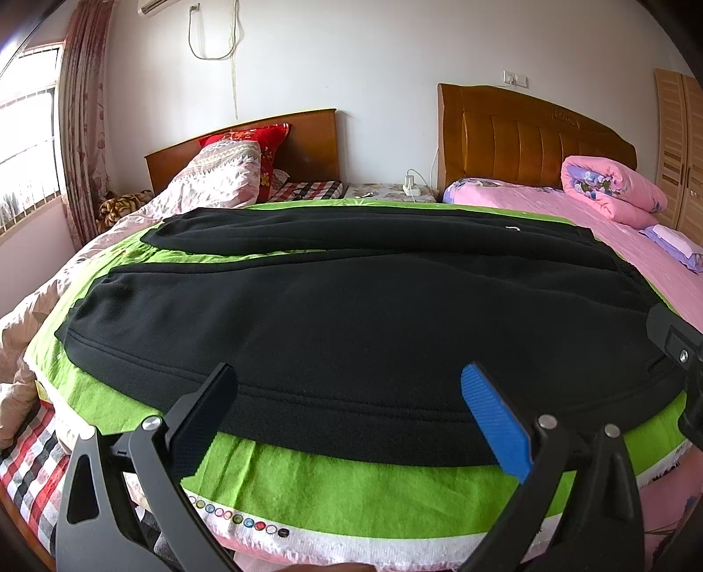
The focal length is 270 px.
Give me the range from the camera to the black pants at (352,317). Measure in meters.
Its depth is about 0.227 m.
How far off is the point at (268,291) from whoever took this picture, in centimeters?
It's 26.5 cm away.
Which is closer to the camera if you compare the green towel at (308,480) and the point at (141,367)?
That's the green towel at (308,480).
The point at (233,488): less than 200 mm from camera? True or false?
true
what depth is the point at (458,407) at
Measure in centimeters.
Depth: 15.2 cm.
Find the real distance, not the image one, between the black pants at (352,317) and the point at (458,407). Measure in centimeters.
Just about 11.3 cm.
